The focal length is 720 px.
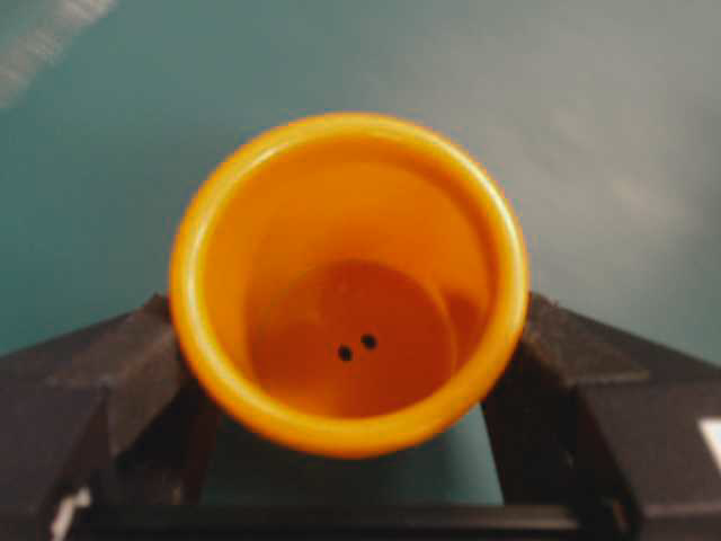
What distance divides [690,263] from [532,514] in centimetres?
12.6

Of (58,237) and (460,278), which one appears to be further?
(58,237)

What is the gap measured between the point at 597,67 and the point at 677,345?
0.273 feet

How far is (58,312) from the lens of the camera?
171 mm

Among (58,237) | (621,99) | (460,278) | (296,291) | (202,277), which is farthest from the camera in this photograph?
(621,99)

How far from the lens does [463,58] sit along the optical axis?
205mm

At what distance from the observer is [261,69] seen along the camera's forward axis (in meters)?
0.201

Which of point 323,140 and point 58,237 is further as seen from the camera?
point 58,237

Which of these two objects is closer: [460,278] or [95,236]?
[460,278]

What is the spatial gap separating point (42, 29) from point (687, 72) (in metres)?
0.185

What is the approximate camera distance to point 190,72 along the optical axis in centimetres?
19.9

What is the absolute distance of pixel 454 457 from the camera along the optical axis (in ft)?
0.526

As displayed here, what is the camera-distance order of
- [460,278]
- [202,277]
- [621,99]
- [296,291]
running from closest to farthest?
[202,277]
[460,278]
[296,291]
[621,99]

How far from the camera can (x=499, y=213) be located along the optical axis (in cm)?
11.5

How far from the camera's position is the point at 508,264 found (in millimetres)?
111

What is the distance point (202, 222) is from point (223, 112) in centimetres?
8.9

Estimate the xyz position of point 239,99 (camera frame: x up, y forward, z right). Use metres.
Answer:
(0.045, 0.196, -0.030)

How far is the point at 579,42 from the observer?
209 mm

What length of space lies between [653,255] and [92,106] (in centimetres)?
15.3

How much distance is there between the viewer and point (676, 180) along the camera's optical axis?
0.628 ft

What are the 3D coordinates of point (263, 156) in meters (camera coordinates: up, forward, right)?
(0.018, 0.118, -0.014)

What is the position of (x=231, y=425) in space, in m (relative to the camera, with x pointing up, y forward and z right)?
(-0.036, 0.161, -0.026)

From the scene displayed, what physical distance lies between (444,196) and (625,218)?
0.084 meters
